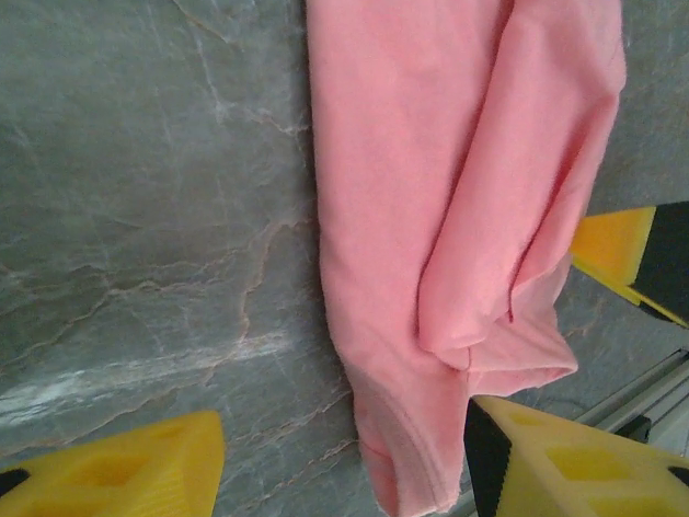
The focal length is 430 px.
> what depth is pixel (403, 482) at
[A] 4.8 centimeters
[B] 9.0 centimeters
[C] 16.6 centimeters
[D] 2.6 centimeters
C
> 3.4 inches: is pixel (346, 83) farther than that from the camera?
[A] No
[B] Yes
B
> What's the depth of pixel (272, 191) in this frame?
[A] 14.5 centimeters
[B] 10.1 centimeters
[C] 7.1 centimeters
A
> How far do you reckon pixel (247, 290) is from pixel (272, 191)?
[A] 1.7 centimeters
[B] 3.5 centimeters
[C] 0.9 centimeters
B
